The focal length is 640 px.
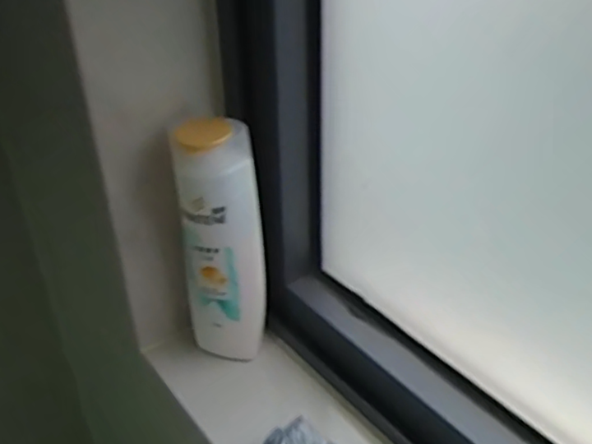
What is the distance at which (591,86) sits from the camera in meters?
0.510

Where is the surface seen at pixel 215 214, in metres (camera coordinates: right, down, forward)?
(-0.060, -0.006, 0.468)

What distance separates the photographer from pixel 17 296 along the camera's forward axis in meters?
0.992

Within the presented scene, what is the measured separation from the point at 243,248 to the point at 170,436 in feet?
2.801

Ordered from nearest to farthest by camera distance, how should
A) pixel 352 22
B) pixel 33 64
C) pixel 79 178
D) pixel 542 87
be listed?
pixel 352 22 → pixel 542 87 → pixel 33 64 → pixel 79 178

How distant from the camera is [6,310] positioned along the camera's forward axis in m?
1.000

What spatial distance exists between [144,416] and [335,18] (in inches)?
38.47

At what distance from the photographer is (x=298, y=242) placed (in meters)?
0.547

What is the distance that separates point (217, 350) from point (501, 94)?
1.003 ft

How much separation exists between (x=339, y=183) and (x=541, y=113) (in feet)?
0.530

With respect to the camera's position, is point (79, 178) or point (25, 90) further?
point (79, 178)

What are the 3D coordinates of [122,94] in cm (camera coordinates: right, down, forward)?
(-20.1, -14.7, 72.3)

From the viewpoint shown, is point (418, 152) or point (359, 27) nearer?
point (359, 27)

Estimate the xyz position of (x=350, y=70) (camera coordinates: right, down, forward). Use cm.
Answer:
(3.8, -10.8, 46.4)

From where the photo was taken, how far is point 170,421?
1.224 m

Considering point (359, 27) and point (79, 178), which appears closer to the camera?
point (359, 27)

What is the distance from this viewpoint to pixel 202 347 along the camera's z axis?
1.812 feet

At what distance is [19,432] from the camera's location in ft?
3.676

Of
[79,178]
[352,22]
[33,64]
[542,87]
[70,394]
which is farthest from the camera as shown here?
[70,394]

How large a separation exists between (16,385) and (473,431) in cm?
90.0

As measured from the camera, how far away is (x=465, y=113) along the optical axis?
19.78 inches

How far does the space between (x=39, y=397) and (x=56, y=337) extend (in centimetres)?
13.4

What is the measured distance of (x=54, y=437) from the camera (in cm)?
115.3
